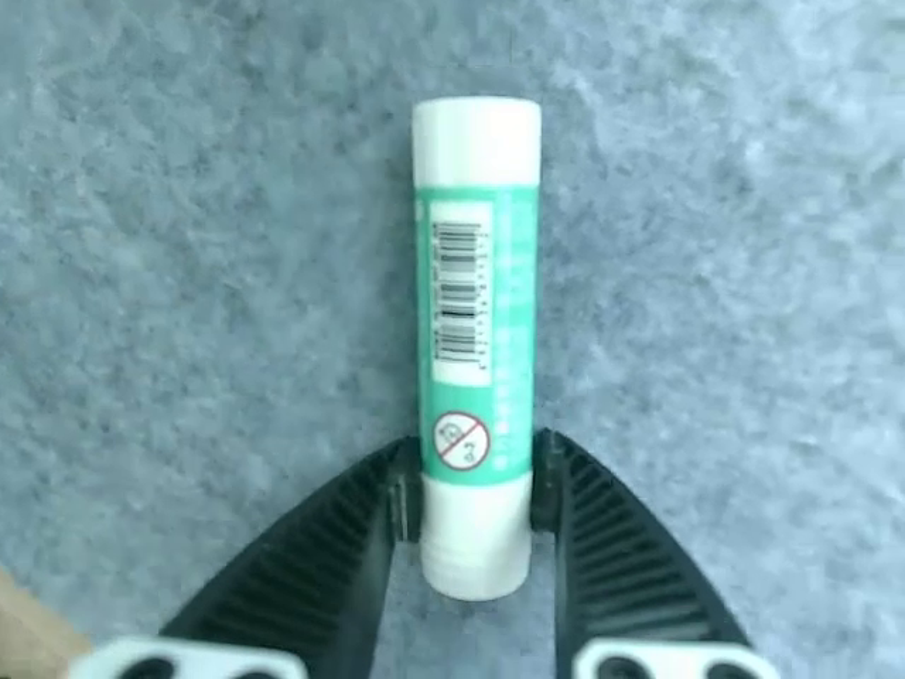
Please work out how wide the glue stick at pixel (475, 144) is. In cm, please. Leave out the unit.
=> 1.8
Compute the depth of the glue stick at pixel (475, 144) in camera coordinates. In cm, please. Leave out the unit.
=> 9.2
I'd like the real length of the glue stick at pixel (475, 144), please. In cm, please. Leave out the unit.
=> 8.2
